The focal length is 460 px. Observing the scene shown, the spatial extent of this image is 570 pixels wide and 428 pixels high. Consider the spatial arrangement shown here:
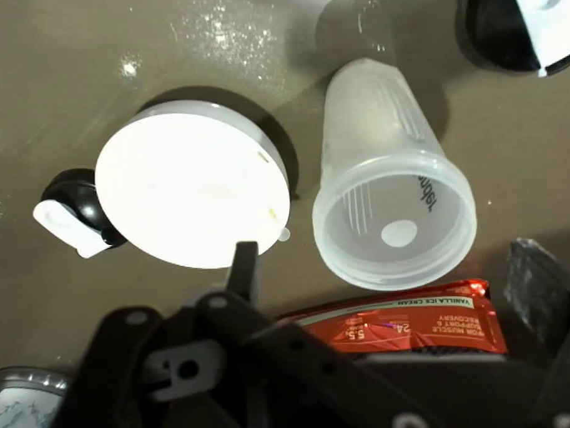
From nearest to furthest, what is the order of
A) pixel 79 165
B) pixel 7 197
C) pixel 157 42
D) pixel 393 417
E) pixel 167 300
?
pixel 393 417 → pixel 157 42 → pixel 79 165 → pixel 7 197 → pixel 167 300

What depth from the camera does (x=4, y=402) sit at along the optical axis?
2.264 feet

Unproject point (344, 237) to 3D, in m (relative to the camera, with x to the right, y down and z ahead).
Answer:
(0.037, 0.014, 0.280)

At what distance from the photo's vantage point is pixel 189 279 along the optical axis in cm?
56.7

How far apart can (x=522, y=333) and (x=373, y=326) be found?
23.9cm

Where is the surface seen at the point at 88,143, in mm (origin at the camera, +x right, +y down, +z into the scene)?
(-190, -68, 451)

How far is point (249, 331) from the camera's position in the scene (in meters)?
0.10

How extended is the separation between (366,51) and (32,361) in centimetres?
65.6

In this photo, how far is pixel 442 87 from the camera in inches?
15.57

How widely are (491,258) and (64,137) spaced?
0.47 meters

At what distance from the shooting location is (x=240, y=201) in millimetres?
423

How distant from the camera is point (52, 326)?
640mm

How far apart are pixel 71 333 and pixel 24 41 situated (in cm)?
41.2

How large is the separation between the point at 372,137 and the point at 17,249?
471mm

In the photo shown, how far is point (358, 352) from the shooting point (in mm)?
479

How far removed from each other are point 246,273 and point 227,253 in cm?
31.2

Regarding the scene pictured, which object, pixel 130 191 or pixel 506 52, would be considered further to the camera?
pixel 130 191

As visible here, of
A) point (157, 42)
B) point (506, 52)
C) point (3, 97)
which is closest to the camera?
point (506, 52)

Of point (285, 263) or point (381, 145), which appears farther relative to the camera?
point (285, 263)

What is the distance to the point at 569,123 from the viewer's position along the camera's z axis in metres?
0.41

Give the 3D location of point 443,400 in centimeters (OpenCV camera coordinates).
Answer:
(3.0, 3.5, 8.4)

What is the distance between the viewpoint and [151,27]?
378mm

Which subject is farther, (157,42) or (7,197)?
(7,197)
